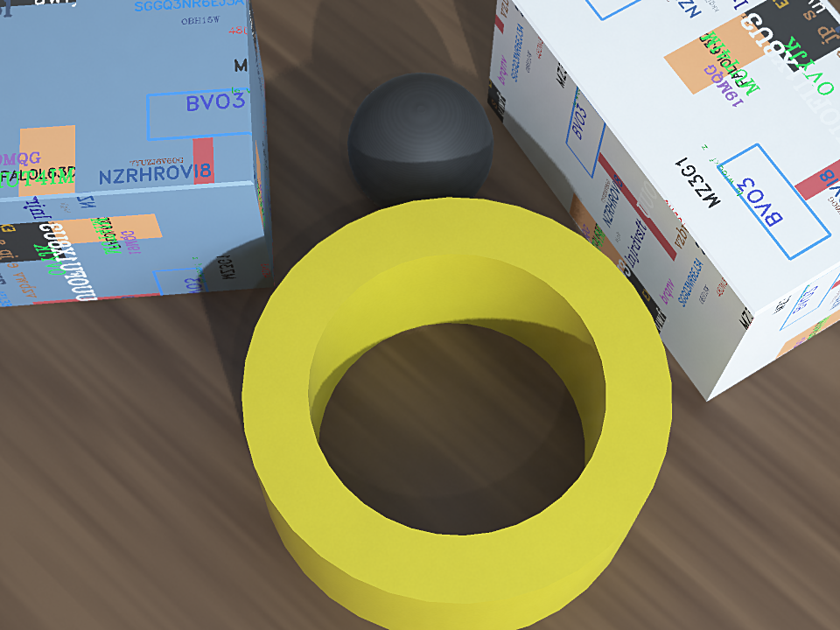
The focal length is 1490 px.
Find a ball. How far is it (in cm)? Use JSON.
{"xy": [420, 141], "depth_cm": 41.5}
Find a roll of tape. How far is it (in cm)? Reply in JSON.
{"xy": [500, 292], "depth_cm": 41.2}
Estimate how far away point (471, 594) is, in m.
0.359
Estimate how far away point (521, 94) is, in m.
0.436
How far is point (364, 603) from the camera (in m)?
0.385
